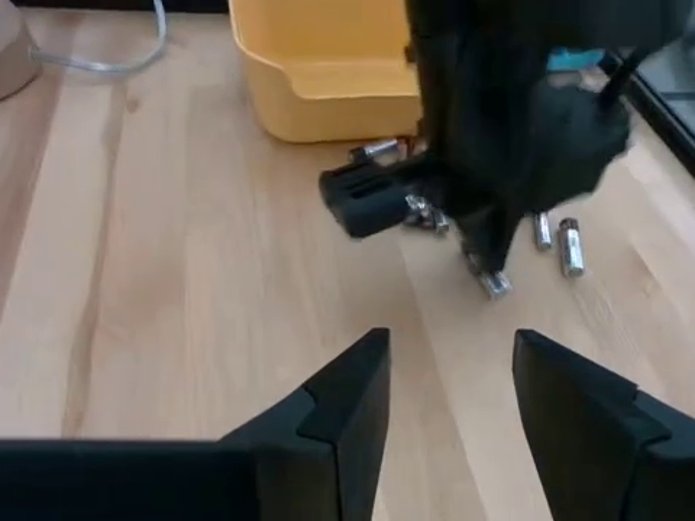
Query: How far does the small battery at x=571, y=240 sit from the gripper fingertips? Roughly is fine.
Result: 253 mm
Query: How far does the yellow tray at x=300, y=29 sit from the gripper fingertips? Roughly is fine.
Result: 375 mm
